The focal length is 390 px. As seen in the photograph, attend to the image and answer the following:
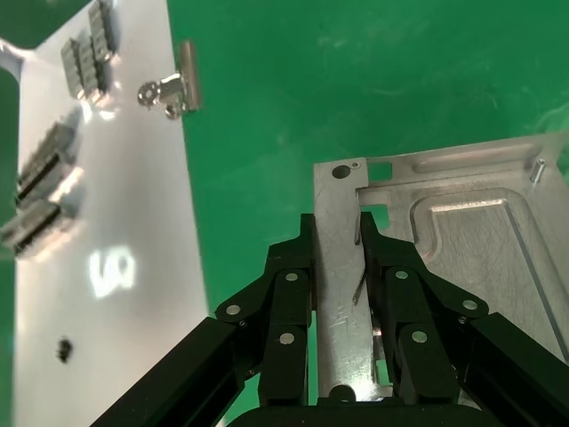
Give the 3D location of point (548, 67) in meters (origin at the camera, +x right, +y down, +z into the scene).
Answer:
(0.166, -0.092, 0.232)

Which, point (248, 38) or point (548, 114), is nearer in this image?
point (548, 114)

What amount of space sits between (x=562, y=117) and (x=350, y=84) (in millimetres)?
144

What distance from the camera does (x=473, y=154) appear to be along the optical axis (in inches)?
7.45

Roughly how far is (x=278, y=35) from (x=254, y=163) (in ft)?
0.376

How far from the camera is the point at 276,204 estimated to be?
1.009 feet

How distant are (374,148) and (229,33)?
0.621ft

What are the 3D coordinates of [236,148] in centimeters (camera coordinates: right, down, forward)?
(-4.1, -5.6, 33.8)

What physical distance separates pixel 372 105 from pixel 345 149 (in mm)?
38

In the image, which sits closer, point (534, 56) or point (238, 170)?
point (534, 56)

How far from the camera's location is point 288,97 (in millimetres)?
321

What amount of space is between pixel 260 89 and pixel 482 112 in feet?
0.592

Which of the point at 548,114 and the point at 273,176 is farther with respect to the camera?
the point at 273,176

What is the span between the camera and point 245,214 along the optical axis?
32.0 centimetres

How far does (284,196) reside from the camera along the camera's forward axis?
30.5cm

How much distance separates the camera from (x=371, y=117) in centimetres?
28.3

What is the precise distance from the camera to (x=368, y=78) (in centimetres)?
28.9

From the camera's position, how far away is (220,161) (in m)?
0.344

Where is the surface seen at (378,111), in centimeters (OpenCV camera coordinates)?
(6.9, -7.5, 28.1)

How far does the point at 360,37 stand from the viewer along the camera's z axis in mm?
297

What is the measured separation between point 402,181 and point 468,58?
0.392 feet
